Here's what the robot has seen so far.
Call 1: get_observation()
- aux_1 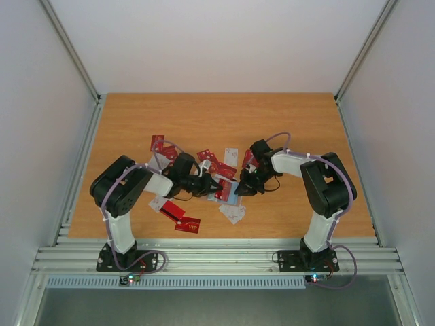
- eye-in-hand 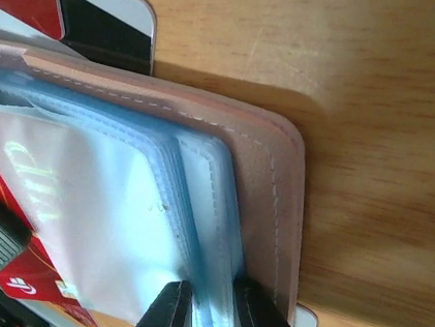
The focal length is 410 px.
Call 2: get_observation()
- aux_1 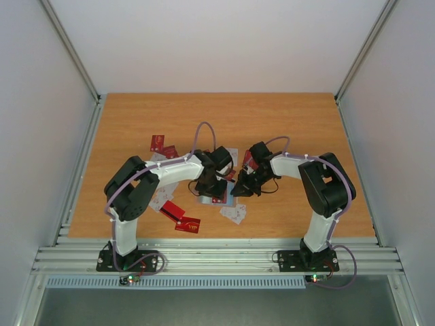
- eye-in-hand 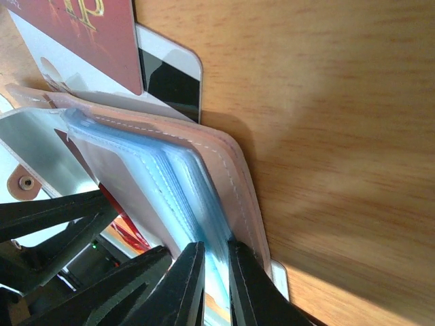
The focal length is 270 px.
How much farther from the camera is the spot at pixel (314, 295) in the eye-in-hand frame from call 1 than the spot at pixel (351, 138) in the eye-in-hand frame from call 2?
4.4 centimeters
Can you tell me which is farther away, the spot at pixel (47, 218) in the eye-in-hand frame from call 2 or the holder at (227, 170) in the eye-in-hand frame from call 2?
the spot at pixel (47, 218) in the eye-in-hand frame from call 2
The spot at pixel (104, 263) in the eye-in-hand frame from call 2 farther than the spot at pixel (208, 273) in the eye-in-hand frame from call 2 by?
approx. 32.9 centimeters
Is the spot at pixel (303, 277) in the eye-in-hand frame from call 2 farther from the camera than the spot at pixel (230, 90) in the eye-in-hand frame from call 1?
yes
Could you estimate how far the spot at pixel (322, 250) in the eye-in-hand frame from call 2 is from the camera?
approx. 6.8 centimeters
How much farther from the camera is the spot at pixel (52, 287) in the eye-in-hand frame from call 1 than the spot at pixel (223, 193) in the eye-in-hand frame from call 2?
7.1 centimeters
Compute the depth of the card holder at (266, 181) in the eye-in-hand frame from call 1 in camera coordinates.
approx. 6.6 centimeters
